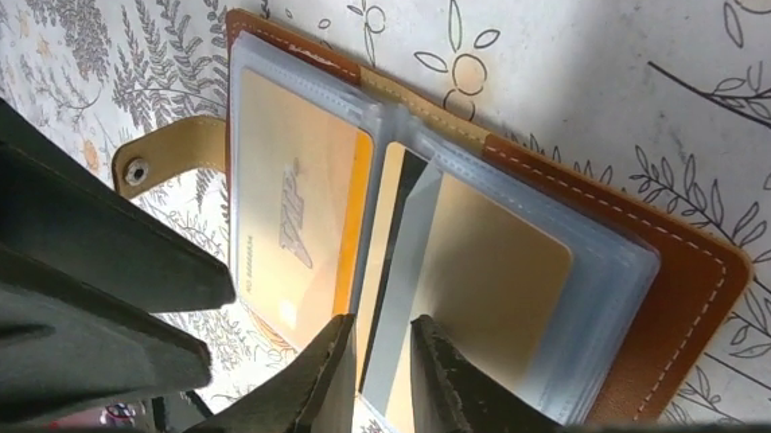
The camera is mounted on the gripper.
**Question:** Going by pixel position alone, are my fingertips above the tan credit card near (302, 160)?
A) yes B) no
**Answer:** B) no

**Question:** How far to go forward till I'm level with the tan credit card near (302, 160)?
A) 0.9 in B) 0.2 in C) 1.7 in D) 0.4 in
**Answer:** C) 1.7 in

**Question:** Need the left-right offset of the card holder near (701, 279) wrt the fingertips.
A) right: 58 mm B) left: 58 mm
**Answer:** A) right: 58 mm

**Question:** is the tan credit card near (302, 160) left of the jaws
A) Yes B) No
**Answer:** A) Yes

